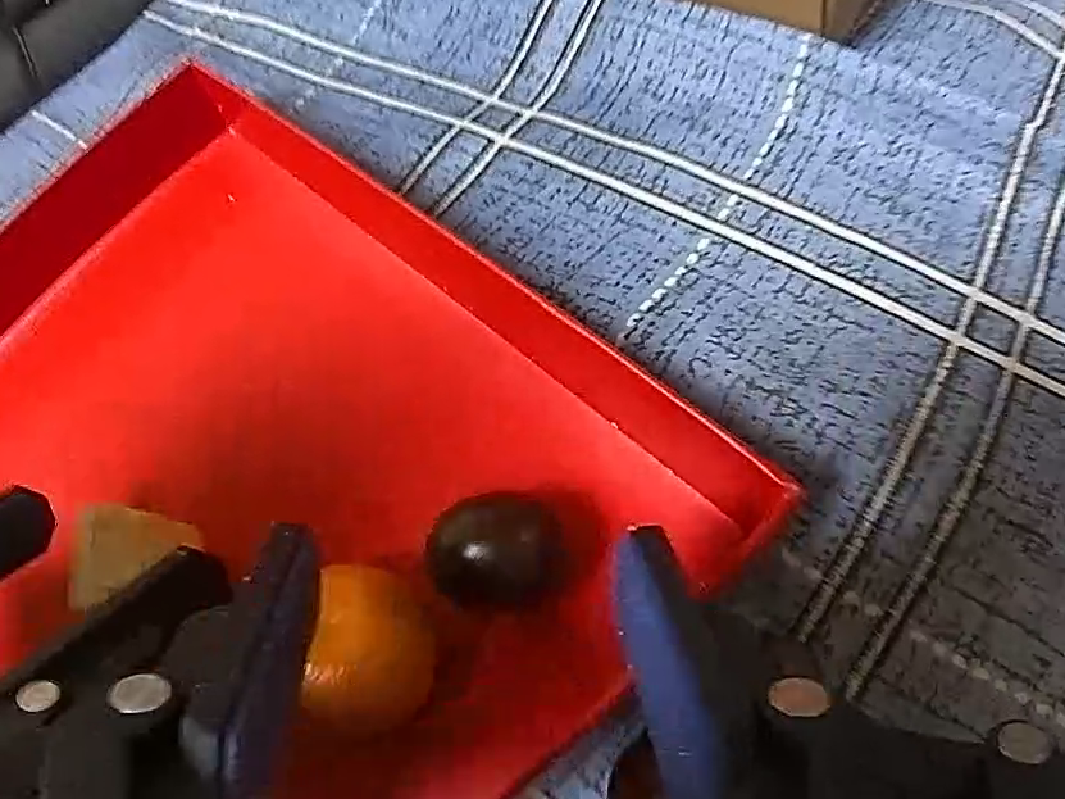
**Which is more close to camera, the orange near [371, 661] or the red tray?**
the orange

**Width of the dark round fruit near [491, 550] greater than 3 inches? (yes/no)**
no

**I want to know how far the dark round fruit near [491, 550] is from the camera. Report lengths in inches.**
5.8 inches

